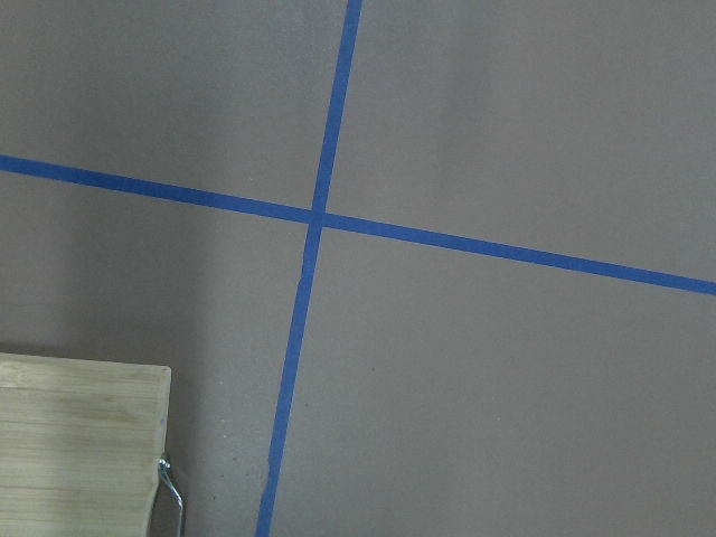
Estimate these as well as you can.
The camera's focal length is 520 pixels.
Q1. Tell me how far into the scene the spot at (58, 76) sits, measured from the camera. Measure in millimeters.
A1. About 337 mm

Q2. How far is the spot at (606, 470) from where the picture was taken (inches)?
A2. About 16.3 in

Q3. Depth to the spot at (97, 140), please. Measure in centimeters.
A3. About 34.3 cm

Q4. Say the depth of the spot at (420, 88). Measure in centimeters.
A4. About 36.8 cm

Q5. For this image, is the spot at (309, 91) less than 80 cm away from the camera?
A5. Yes

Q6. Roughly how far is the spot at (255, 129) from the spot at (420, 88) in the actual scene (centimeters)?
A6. About 12.0 cm

